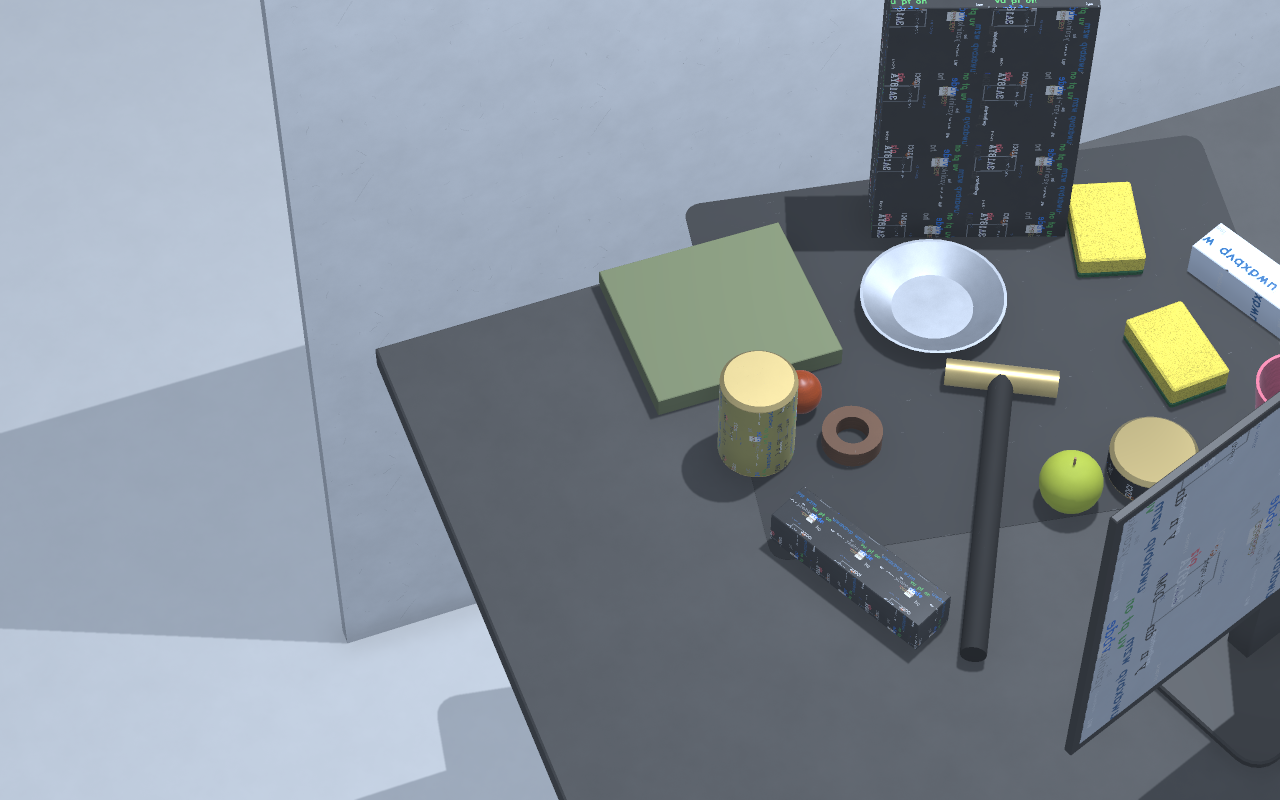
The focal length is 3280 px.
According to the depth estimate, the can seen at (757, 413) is 3.05 meters from the camera.
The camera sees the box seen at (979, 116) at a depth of 3.18 meters.
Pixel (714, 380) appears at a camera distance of 3.18 meters.
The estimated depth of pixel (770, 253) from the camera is 3.28 meters.
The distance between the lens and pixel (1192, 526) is 2.66 meters.
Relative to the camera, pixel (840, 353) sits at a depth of 3.21 meters.
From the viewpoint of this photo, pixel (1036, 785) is 2.93 meters away.
